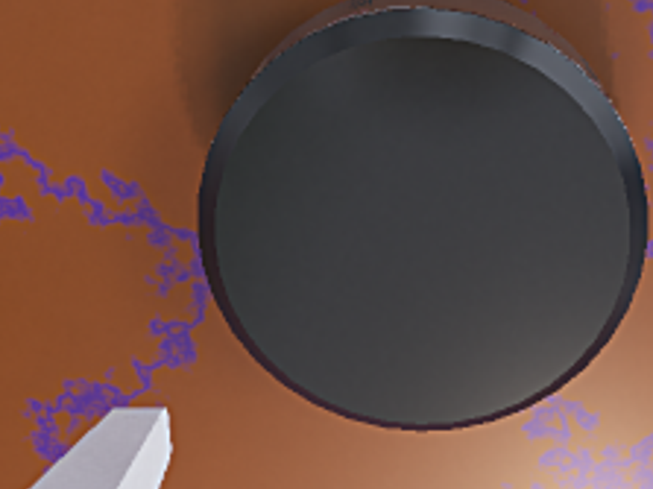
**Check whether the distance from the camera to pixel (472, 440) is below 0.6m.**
Yep.

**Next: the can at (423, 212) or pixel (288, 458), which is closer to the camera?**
The can at (423, 212).

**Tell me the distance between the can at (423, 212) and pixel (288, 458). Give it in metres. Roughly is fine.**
0.09m.

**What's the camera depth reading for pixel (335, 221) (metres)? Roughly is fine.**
0.21m.

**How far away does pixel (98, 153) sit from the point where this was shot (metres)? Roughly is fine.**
0.25m.

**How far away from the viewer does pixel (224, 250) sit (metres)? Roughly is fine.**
0.22m.

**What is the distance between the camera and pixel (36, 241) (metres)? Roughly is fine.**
0.26m.

